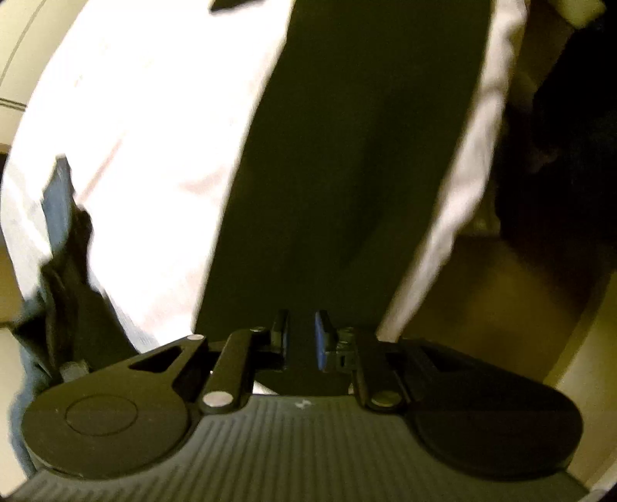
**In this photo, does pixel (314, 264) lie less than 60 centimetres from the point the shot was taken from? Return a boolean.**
True

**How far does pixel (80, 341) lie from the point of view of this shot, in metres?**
0.340

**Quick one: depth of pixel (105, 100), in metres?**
0.406

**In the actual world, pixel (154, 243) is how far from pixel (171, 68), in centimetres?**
26.9

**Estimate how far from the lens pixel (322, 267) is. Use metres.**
0.254

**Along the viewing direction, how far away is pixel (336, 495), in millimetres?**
39

